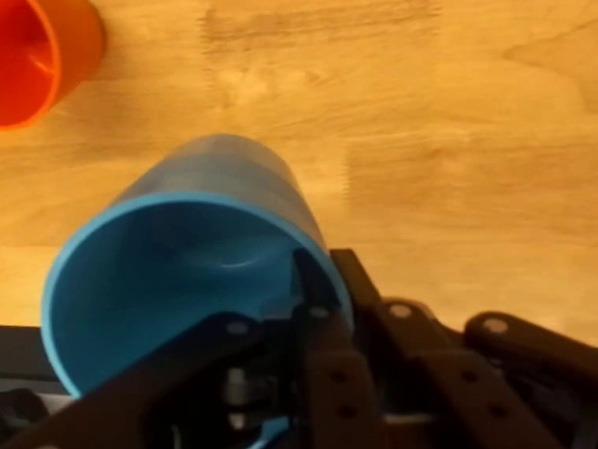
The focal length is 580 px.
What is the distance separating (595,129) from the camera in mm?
344

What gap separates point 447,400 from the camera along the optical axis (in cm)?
9.7

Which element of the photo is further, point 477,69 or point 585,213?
point 585,213

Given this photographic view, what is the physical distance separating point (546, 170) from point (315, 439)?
0.314 metres

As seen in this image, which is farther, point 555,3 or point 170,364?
point 555,3

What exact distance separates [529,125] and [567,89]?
0.026 metres

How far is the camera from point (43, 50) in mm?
350

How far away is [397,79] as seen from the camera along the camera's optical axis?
34.2cm

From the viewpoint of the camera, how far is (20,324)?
1.463 feet

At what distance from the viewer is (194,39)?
0.341m

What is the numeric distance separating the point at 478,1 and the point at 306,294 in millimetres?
245

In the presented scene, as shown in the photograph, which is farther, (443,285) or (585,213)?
(443,285)

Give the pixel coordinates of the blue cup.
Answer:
(227, 169)

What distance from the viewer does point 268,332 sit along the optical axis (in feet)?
0.405

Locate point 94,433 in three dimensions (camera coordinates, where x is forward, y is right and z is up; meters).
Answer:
(0.086, -0.031, -0.032)

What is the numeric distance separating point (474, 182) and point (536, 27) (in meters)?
0.090

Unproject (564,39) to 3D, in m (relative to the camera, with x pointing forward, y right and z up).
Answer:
(0.326, 0.139, 0.098)

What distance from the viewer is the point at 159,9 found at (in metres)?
0.336
